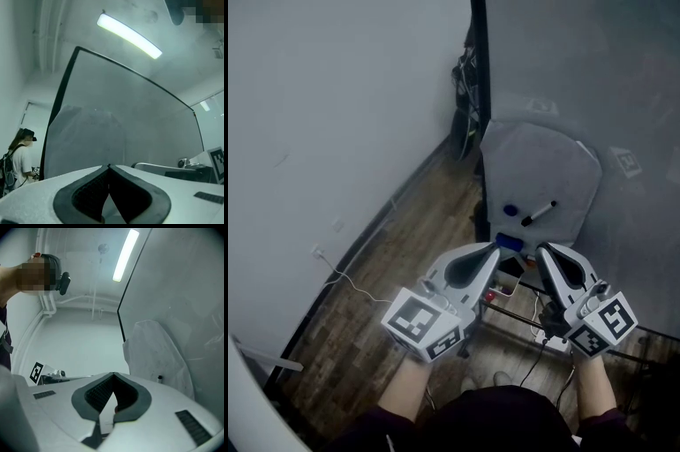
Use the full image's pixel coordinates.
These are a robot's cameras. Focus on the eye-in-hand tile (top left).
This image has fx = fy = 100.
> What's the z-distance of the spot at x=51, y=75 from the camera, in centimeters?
Roughly 232.7 cm.
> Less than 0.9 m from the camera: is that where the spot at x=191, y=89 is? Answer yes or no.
No
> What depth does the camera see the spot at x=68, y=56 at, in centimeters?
About 220.8 cm from the camera.
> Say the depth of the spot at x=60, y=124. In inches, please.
That's 8.3 in.
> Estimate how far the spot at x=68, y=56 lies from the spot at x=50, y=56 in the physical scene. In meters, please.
roughly 0.458 m
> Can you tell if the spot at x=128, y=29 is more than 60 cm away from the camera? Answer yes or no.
Yes
